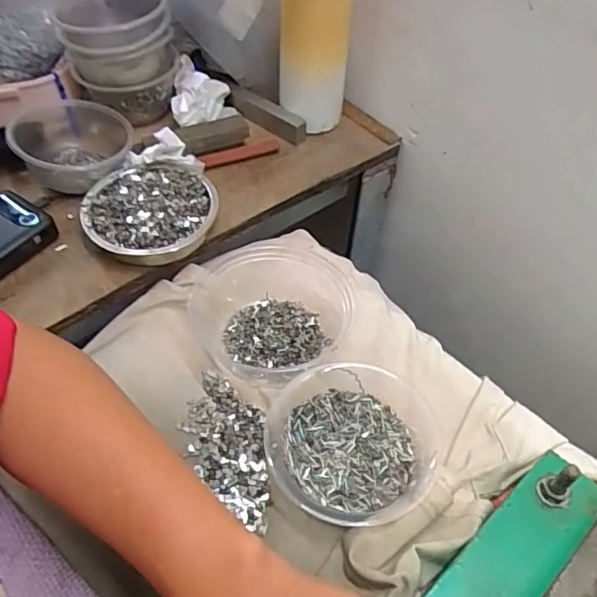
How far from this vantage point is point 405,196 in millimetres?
689

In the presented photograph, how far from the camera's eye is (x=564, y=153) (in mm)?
498

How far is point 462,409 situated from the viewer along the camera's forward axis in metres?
0.46

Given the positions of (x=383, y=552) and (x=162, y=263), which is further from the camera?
(x=162, y=263)

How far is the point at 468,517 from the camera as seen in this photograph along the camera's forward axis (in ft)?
1.25

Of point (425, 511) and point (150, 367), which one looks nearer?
point (425, 511)

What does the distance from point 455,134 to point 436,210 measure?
0.10 m

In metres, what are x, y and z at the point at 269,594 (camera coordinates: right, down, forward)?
(-0.014, 0.139, 0.254)

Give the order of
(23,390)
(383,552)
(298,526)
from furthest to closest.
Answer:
1. (298,526)
2. (383,552)
3. (23,390)

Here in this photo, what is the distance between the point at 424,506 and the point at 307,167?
1.293ft

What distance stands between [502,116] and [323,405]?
1.076 feet

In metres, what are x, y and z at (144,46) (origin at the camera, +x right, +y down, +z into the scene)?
(-0.155, -0.253, 0.571)

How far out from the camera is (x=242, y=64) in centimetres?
66.1

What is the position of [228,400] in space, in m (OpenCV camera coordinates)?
(-0.059, 0.086, 0.459)

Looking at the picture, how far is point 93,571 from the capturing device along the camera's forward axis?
371 millimetres

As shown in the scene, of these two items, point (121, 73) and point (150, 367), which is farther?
point (121, 73)

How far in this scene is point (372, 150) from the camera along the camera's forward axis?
2.113 ft

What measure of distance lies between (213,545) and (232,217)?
352mm

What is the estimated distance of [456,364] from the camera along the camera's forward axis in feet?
1.64

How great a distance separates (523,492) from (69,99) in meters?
0.59

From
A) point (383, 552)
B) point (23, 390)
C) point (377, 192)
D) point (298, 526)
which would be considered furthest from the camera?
point (377, 192)

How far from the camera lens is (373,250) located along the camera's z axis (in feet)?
2.49

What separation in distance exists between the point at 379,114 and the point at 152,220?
30.7 cm
